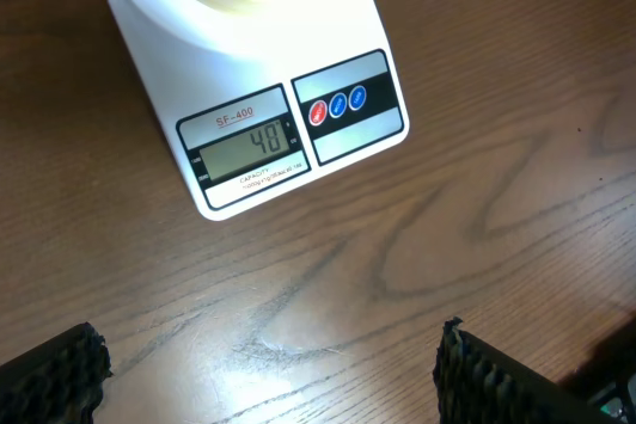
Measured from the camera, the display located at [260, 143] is 23.0 centimeters away.
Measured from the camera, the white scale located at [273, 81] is 22.7 centimeters away.
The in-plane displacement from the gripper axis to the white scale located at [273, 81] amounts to 0.1 centimeters left and 4.2 centimeters up.
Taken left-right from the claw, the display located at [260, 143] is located 0.8 centimeters left.
